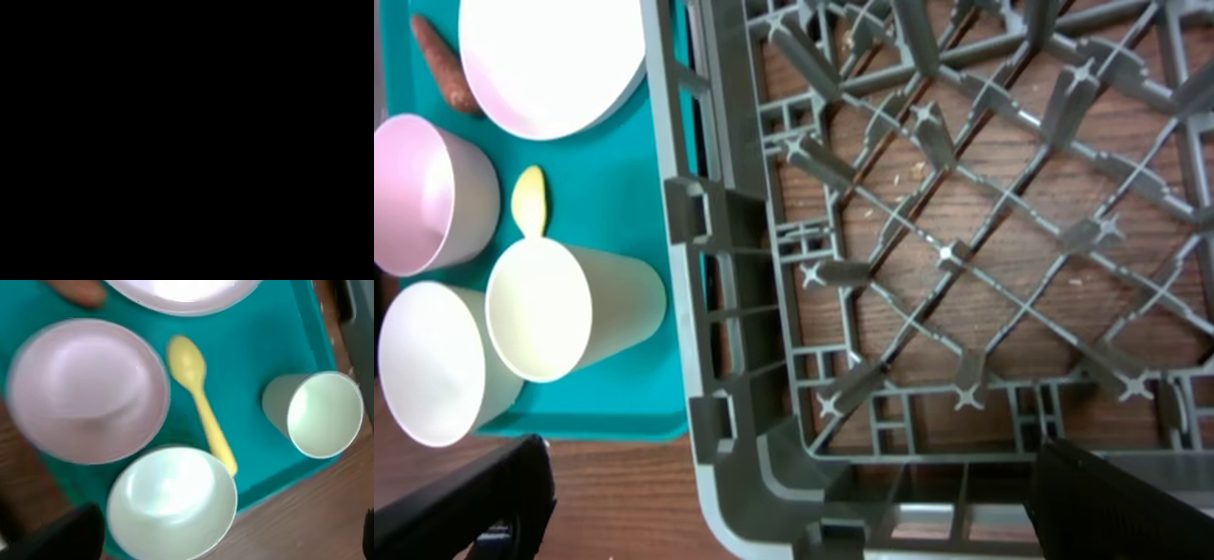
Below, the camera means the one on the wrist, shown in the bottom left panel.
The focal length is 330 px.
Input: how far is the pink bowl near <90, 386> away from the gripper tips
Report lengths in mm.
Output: 248 mm.
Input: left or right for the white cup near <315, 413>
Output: Right.
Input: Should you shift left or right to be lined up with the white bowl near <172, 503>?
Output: Left.
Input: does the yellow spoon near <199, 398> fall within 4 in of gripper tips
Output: No.
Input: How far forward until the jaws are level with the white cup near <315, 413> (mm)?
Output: 208 mm.
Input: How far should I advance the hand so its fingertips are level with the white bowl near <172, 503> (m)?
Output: 0.182 m.
